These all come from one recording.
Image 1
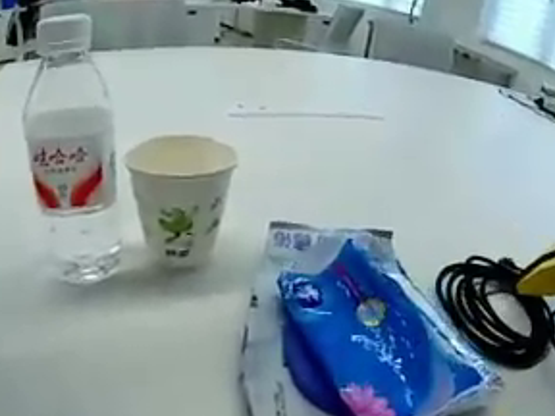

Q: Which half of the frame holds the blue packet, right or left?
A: Right
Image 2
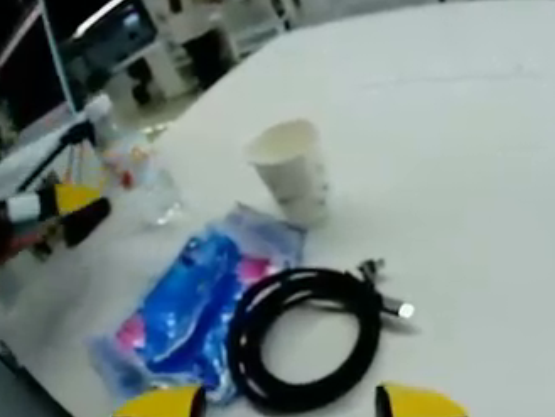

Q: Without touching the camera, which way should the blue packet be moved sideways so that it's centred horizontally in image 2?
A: Right
